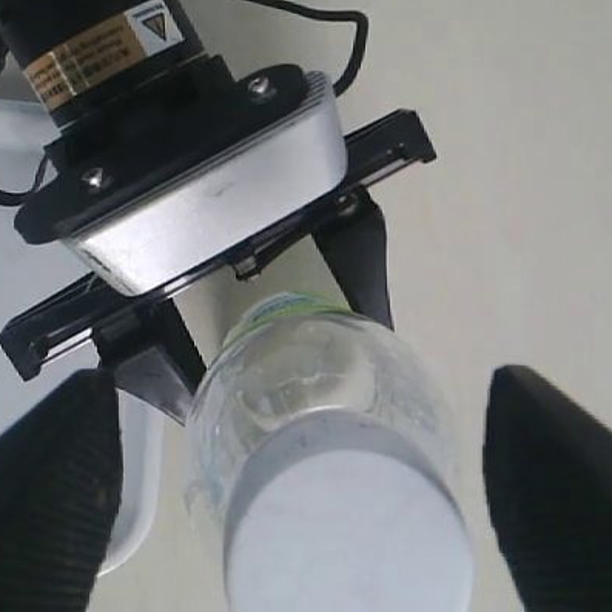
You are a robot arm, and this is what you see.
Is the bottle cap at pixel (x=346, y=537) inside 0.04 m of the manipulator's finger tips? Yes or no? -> Yes.
